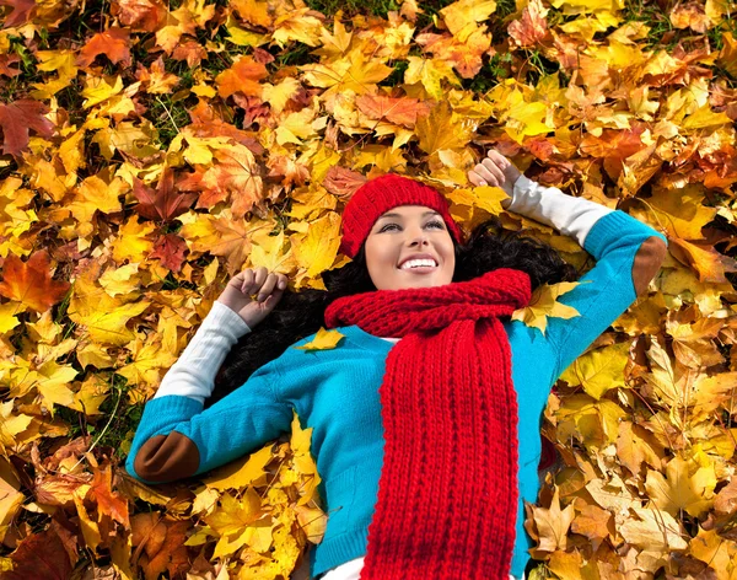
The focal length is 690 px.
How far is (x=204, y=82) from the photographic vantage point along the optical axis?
299 centimetres

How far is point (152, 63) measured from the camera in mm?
3031

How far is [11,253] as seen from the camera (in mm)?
2525

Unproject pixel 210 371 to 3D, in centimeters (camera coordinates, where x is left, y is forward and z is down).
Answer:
(54, 236, 28)

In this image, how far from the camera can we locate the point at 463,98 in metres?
2.84

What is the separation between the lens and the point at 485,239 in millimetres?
2496

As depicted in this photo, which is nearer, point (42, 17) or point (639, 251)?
point (639, 251)

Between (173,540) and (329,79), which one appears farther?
(329,79)

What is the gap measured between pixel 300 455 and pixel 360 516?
11.7 inches

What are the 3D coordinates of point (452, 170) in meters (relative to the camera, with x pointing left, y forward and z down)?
(-0.32, 2.62, -0.46)

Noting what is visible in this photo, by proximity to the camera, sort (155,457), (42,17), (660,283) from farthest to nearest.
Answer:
(42,17) > (660,283) > (155,457)

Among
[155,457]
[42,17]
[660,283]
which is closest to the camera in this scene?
[155,457]

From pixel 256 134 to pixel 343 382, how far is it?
49.3 inches

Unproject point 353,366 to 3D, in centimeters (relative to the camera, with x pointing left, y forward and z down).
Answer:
(5, 212, 24)

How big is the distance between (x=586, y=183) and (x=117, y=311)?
1844 mm

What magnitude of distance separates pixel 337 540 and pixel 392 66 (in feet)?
6.33

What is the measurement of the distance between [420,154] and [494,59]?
0.56 m

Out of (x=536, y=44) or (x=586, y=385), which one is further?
(x=536, y=44)

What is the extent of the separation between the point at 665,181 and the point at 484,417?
129cm

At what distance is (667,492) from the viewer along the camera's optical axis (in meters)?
2.18

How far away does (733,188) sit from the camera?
8.72 ft

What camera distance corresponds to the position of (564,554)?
2025 mm

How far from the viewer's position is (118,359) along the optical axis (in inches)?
100
